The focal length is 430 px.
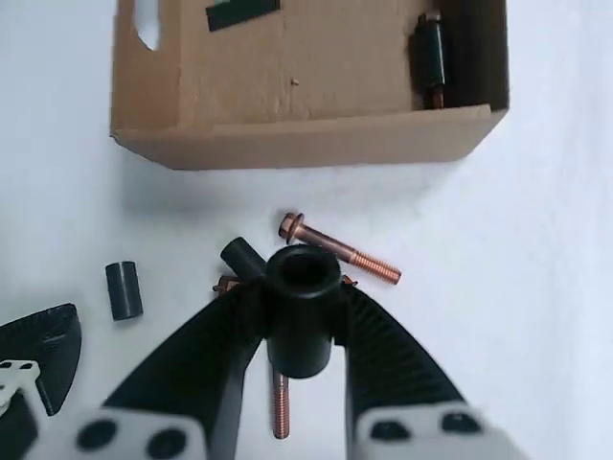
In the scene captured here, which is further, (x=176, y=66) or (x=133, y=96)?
(x=176, y=66)

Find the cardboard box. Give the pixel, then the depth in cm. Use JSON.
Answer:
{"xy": [287, 139], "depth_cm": 21.8}

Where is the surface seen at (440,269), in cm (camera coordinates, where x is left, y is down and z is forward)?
(-7.2, 2.3, 24.7)

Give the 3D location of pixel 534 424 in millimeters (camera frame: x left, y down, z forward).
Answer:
(-116, 102, 228)

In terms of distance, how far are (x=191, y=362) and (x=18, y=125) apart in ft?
0.98

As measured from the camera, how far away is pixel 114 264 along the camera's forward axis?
26.5cm

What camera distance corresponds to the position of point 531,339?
0.23 meters

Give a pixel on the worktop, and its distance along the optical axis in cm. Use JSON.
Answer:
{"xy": [537, 241], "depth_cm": 24.0}

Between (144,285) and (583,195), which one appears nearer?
(583,195)

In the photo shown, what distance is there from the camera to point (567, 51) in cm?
25.0

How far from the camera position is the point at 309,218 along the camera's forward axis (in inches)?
10.39

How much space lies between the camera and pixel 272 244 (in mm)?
266

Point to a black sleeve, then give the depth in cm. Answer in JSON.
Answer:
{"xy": [301, 310], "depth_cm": 11.8}

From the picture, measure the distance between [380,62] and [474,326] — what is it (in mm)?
166

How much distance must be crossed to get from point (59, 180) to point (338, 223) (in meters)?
0.20

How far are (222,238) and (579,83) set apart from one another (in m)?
0.23

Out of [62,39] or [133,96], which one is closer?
[133,96]

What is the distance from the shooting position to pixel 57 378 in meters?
0.23

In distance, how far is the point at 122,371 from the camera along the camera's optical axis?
0.889ft

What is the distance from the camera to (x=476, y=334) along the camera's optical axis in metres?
0.24
